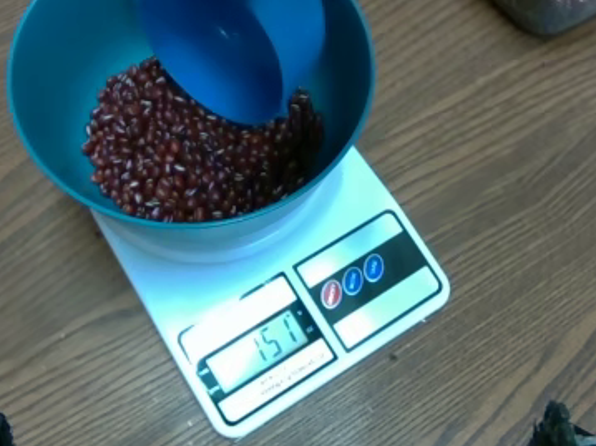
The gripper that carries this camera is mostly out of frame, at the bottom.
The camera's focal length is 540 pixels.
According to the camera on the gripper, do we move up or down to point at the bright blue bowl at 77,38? up
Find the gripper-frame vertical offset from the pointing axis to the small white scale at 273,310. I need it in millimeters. down 85
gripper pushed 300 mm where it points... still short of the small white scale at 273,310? No.
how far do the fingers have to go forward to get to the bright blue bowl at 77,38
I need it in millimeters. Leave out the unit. 230
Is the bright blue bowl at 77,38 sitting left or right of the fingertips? left
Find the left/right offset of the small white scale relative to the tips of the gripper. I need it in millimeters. left 4
